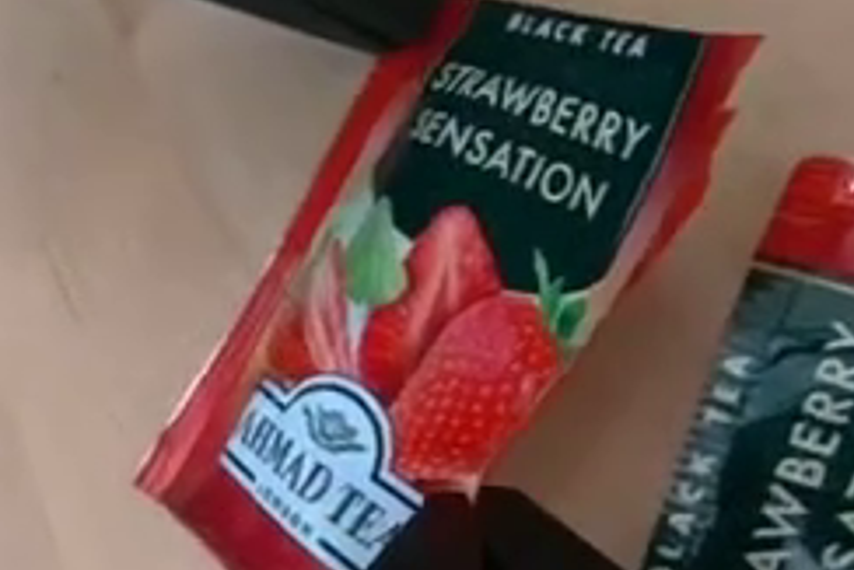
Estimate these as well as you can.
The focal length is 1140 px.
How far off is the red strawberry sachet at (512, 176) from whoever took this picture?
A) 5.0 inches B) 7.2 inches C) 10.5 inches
A
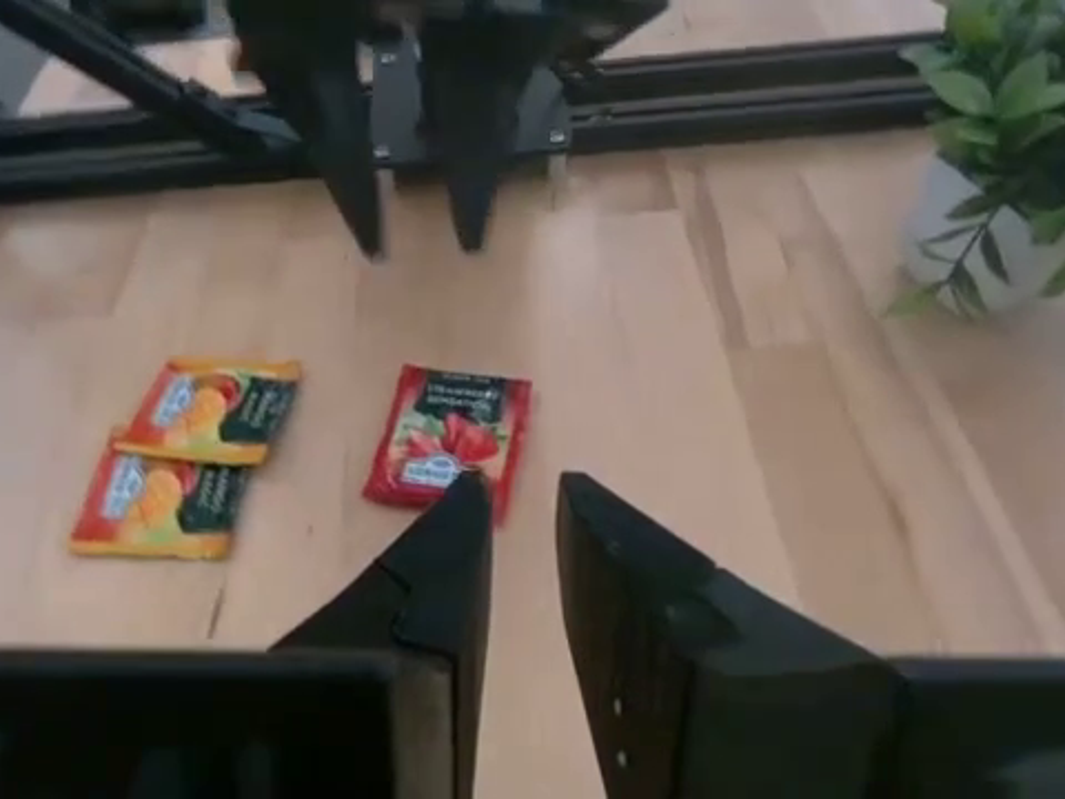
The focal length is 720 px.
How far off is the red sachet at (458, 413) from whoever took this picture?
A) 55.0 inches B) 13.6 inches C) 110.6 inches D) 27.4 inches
B
